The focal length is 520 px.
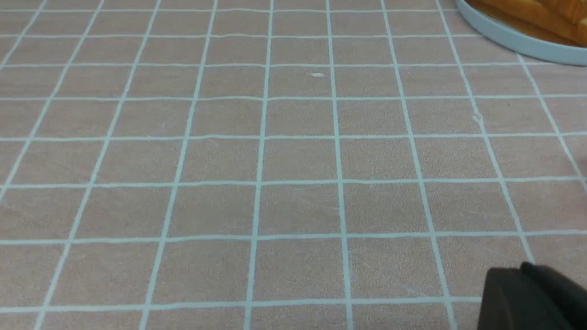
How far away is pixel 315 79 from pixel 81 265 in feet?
0.657

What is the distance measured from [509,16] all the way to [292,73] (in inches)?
7.35

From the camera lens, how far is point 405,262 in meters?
0.270

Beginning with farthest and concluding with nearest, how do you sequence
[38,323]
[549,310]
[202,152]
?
1. [202,152]
2. [38,323]
3. [549,310]

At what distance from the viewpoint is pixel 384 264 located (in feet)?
0.886

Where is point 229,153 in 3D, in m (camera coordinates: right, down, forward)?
(-0.041, -0.007, 0.336)

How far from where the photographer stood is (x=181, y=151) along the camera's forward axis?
33.6cm

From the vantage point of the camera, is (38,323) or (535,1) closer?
(38,323)

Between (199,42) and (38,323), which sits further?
(199,42)

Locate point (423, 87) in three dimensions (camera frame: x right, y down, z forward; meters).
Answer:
(0.094, -0.056, 0.370)

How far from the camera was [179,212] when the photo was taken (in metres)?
0.300

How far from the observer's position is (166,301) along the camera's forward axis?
257 mm

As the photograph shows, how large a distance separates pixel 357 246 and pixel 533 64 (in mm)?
219

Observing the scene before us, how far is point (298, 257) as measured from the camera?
27.8cm

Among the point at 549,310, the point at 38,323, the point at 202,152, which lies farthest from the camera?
the point at 202,152

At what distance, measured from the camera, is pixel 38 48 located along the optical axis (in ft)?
1.354

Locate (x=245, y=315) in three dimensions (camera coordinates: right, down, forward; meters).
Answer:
(-0.023, 0.074, 0.253)

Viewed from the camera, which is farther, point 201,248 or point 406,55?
point 406,55

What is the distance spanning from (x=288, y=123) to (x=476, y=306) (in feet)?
0.555

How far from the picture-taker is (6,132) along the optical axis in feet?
1.130

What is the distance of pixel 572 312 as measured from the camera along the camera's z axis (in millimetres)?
93

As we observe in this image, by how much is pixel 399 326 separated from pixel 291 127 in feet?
0.506

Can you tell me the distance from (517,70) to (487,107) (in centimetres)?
5.3
